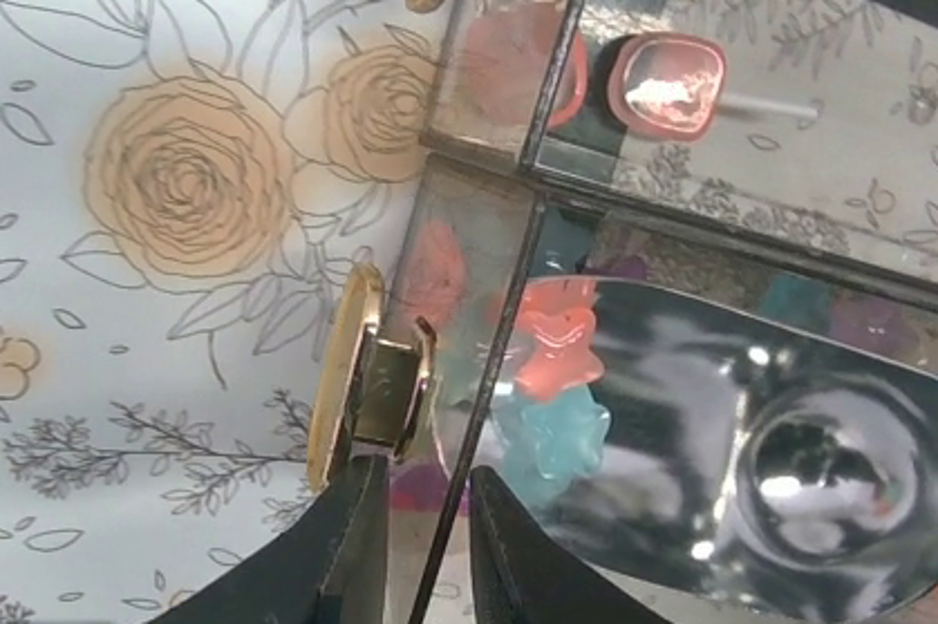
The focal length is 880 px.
the shiny metal scoop at column 791, row 475 lateral side vs the fingertips: right
jaw tips to the gold knob at column 372, row 390 forward along the gripper's axis (centimetres): 1.0
